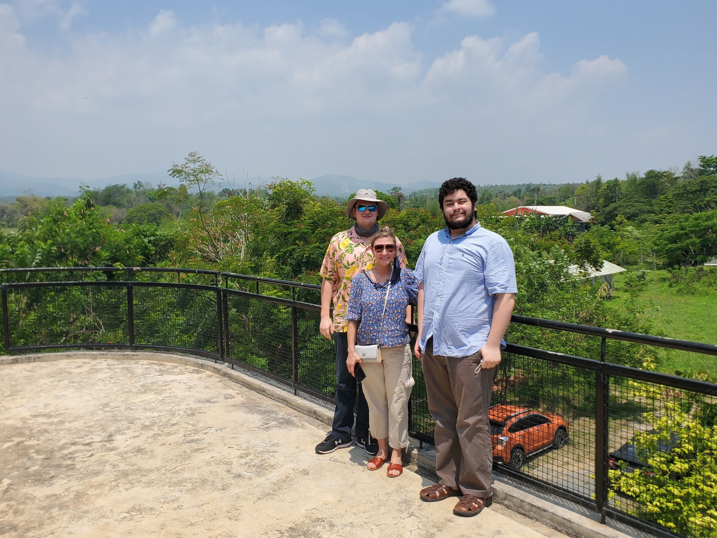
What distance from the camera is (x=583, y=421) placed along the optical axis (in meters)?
3.07

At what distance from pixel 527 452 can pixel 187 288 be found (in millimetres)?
4568

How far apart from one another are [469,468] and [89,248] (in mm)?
12840

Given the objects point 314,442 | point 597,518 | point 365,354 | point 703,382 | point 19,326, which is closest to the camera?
point 703,382

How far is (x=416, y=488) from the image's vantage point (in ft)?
11.4

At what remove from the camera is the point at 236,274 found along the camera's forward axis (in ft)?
18.9

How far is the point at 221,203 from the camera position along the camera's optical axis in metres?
20.3

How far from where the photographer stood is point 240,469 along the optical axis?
3800 millimetres

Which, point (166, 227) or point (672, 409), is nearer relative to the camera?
point (672, 409)

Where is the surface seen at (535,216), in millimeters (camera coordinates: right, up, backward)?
(11860, 3522, -38843)

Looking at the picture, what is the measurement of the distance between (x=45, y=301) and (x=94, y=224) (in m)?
7.49

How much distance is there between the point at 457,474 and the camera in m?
3.38

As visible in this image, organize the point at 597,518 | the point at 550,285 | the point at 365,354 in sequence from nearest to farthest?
the point at 597,518 → the point at 365,354 → the point at 550,285

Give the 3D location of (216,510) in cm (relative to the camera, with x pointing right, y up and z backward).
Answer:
(-80, -136, -326)

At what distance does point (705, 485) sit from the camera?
2871mm

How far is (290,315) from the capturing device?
515 cm

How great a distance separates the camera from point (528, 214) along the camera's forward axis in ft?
120

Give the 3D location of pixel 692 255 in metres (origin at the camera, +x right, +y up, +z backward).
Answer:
(32.76, 1.38, -57.07)

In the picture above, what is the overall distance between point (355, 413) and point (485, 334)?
151 centimetres

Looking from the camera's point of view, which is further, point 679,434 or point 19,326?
point 19,326

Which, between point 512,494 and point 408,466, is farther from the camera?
point 408,466

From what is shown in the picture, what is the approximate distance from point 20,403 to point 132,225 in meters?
12.5

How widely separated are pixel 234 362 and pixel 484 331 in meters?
3.71
